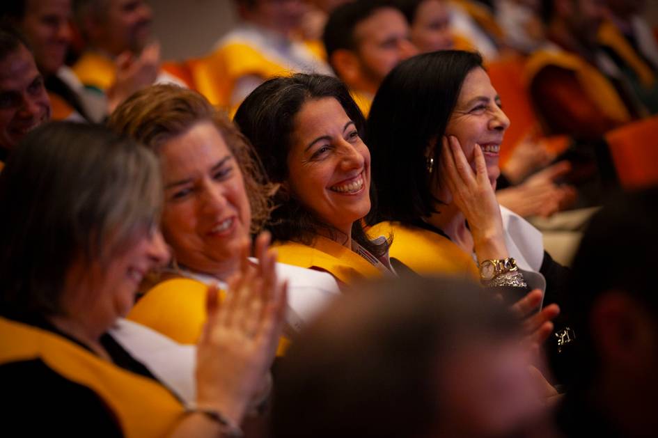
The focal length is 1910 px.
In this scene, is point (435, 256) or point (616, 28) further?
point (616, 28)

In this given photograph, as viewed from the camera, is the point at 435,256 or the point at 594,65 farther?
the point at 594,65

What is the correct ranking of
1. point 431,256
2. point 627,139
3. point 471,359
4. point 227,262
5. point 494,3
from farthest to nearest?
point 494,3 > point 627,139 > point 431,256 > point 227,262 > point 471,359

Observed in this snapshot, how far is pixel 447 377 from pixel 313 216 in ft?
8.24

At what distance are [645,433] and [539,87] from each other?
7.45 metres

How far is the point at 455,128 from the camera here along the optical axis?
477 cm

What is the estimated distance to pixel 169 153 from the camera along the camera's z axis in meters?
3.49

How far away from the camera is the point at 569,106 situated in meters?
9.41

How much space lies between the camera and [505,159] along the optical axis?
820 centimetres

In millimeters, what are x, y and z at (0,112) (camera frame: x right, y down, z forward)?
(-800, -259, 4648)

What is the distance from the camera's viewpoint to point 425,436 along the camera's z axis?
1764 mm

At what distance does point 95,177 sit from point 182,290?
0.64m

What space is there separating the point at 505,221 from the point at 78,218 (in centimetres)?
247

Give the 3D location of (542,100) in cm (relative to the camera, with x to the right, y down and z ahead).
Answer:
(106, -59, 948)

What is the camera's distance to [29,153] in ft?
9.41

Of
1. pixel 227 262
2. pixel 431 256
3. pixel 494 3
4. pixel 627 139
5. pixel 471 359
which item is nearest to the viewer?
pixel 471 359

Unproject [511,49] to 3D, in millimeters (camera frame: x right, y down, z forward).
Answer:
(1078, -1004, 11289)

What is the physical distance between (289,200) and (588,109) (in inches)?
213

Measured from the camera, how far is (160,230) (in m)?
3.56

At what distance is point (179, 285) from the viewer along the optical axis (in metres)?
3.46

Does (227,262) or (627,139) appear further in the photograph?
(627,139)

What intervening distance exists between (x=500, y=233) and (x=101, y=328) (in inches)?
70.8

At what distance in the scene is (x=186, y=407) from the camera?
286 centimetres
